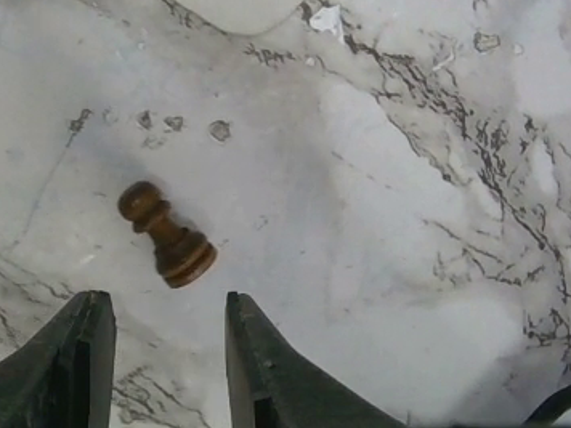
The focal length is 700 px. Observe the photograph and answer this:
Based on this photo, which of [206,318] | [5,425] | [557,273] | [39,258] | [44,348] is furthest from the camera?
[557,273]

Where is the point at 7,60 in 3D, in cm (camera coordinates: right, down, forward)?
(-6.5, -3.6, 15.5)

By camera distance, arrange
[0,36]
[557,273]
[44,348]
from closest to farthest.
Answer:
[44,348] < [0,36] < [557,273]

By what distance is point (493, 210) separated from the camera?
21.0 cm

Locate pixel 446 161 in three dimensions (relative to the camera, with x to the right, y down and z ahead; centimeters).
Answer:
(4.3, -1.5, 19.9)

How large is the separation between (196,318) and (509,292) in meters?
0.10

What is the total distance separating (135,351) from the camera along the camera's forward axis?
0.642ft

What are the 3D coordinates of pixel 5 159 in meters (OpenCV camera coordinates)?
(-0.069, -0.013, 0.164)

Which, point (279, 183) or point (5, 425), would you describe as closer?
point (5, 425)

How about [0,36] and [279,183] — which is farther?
[279,183]

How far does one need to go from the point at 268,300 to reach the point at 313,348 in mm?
23

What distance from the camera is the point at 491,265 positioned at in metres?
0.22

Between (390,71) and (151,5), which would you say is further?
(390,71)

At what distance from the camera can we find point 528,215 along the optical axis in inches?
8.43

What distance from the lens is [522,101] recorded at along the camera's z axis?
199mm

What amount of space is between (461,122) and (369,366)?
79 millimetres

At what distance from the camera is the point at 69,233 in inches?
6.94

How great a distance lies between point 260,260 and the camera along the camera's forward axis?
195mm

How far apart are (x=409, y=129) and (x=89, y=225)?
0.09 m

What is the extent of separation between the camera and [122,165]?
0.569ft

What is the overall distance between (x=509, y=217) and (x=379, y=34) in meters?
0.07

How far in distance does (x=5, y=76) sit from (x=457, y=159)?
4.79 inches

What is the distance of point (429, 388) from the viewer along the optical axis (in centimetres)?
23.1
